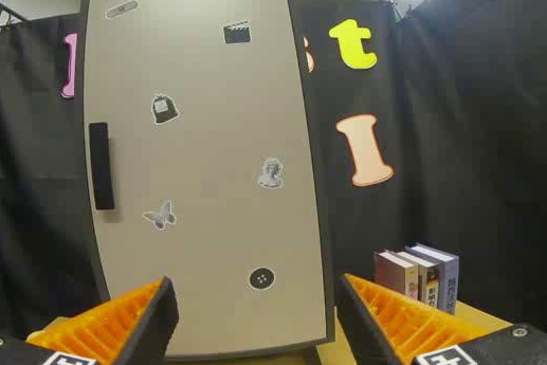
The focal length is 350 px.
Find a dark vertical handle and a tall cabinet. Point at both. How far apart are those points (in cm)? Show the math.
Dark vertical handle: pixel (101, 166), depth ≈ 46.0 cm
Tall cabinet: pixel (199, 164), depth ≈ 49.7 cm
Offset in the image plane ≈ 14.0 cm
Depth offset = 49.7 − 46.0 = 3.7 cm
Total distance = √(offset in the image plane² + depth offset²) = √(14.0² + 3.7²) = 14.5 cm
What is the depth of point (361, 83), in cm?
132.1
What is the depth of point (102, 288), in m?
0.447
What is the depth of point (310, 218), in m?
0.504
